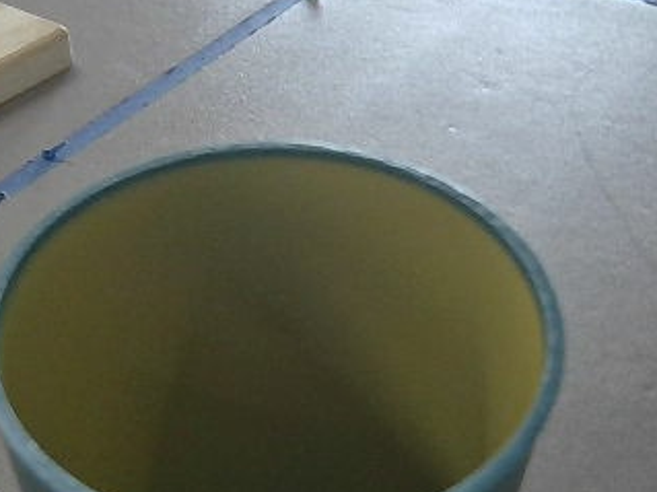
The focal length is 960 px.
- Estimate the real-world distance between the point at 382,423 and the point at 143,110. Tell me briefly.
- About 23.0 cm.
- From where this photo was taken, how far away is the point at 116,9? Tell me briefly.
- 44.7 cm or so.
- Of the point at 431,420 and the point at 9,23, which has the smaller depth? Tell me briefly.
- Going with the point at 431,420.
